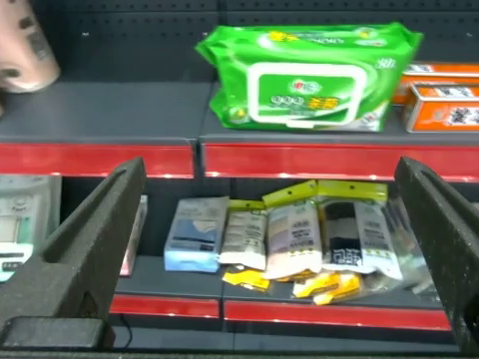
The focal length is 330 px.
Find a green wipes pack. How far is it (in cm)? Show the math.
Location: (309, 76)
Opposite edges: (309, 26), (311, 129)
Apparent size = √((311 − 309)² + (129 − 26)²) = 103 px
Physical size ≈ 10.8 cm
Distance from the camera = focal length × physical size ÷ apparent size = 330 × 10.8 ÷ 103 = 34.6 cm
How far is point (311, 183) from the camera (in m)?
0.762
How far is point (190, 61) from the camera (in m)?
0.532
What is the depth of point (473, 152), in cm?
35.4
